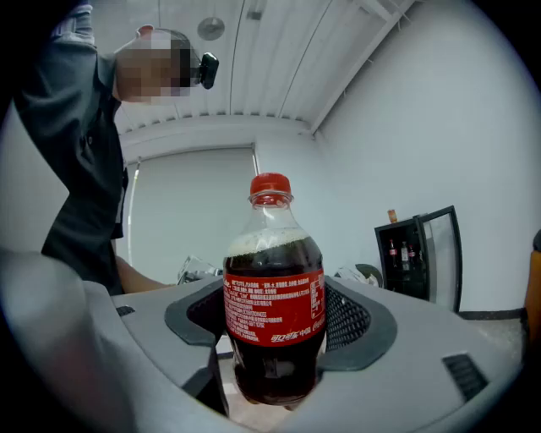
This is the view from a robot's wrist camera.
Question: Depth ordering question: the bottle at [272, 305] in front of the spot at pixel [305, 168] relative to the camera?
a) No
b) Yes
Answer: b

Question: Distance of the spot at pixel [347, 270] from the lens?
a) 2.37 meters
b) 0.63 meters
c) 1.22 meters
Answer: c

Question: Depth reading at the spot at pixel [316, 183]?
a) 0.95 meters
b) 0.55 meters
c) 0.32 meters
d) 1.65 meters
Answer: d

